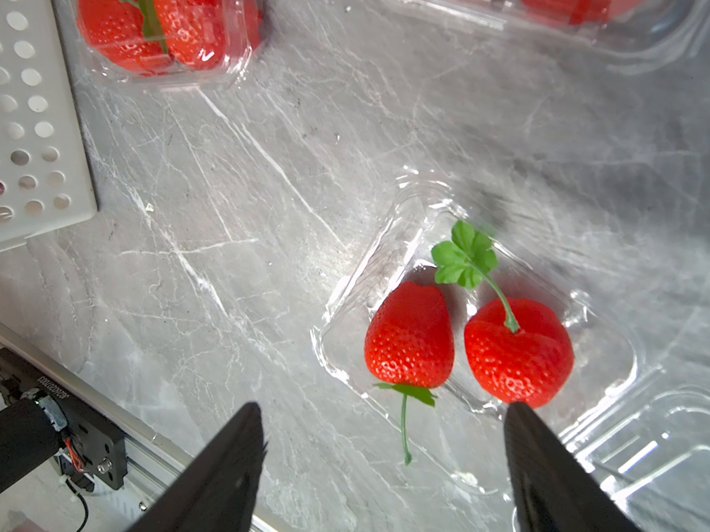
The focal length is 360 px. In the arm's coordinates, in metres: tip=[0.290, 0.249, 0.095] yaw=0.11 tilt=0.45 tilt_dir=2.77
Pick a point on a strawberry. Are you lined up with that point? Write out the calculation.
Strawberry: pixel (407, 348)
Going straight down, the gripper lands at: (456, 290)
Gap right in the image: about -0.011 m
Gap up in the image: about -0.013 m
Image right, in the arm's axes = (cos(yaw), sin(yaw)) = (cos(0.11), sin(0.11)) = (0.994, 0.110)
Image up, in the arm's axes = (-sin(yaw), cos(yaw)) = (-0.110, 0.994)
Move = gap right * image right + gap up * image up = -0.011 * (0.994, 0.110) + (-0.013) * (-0.110, 0.994) = (-0.010, -0.014) m
New position = tip + move = (0.290, 0.249) + (-0.010, -0.014) = (0.280, 0.235) m
Length of the move = sqrt((-0.010)^2 + (-0.014)^2) = 0.017 m
Lined up (within 0.02 m)? 0.017 < 0.02, so yes
